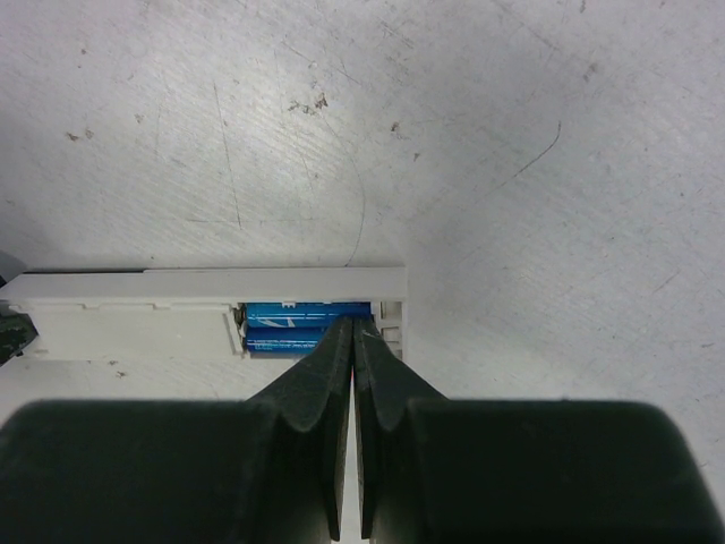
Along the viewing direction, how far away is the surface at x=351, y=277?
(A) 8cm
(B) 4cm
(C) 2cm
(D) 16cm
D
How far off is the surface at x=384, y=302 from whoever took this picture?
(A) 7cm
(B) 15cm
B
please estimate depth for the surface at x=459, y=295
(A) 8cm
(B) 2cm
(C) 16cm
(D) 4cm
C
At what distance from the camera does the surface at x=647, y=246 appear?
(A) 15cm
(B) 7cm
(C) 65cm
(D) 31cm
A
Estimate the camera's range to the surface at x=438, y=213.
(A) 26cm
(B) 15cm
B
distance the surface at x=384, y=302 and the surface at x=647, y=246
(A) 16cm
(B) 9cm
B
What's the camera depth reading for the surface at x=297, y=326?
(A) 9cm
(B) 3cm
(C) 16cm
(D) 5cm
C
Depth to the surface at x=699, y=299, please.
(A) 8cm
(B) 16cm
B
